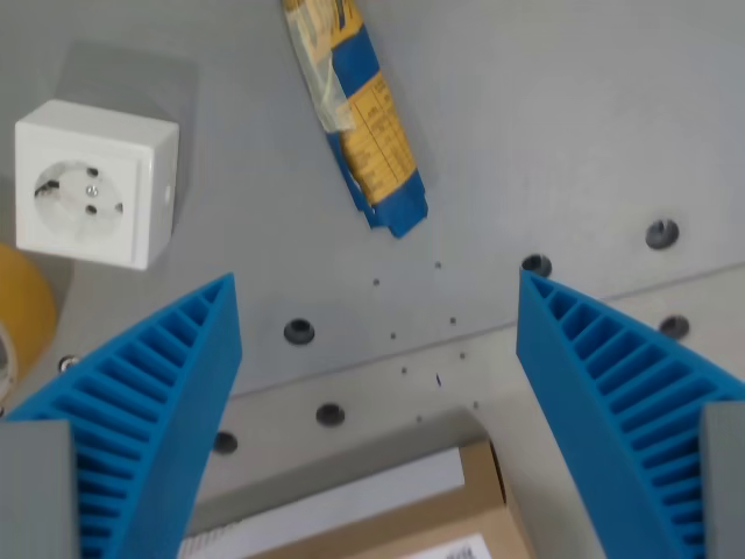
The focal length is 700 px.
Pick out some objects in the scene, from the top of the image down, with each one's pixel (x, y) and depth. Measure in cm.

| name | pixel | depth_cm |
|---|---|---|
| blue yellow snack wrapper | [354, 105] | 32.8 |
| white power socket | [92, 183] | 33.8 |
| yellow tape roll | [28, 312] | 37.8 |
| brown cardboard box | [433, 528] | 39.5 |

